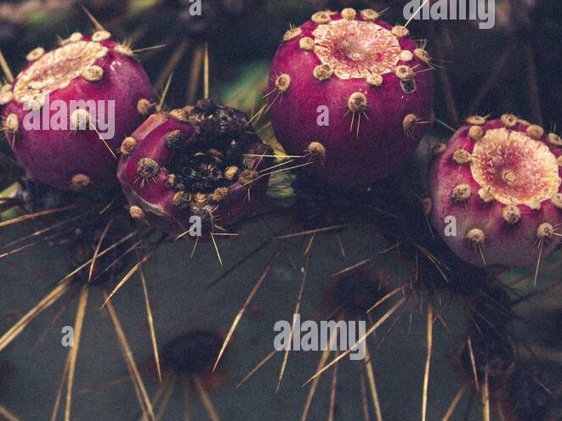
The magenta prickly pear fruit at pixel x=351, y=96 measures 4.9cm across.
